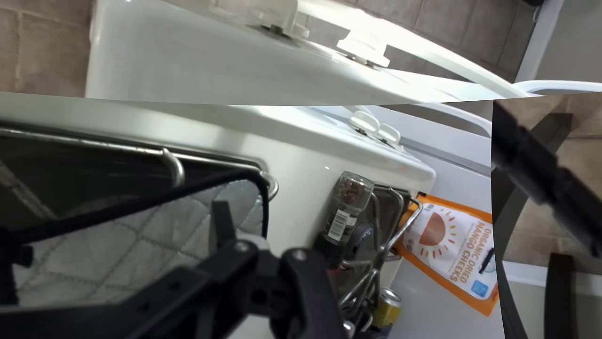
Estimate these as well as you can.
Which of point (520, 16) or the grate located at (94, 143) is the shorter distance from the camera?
The grate located at (94, 143)
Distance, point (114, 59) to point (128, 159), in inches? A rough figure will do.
2 in
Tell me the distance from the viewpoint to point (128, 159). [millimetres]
184 mm
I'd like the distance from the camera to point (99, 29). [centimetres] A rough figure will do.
16 cm
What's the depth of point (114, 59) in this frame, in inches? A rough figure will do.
6 in
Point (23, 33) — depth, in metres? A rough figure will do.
0.82 m
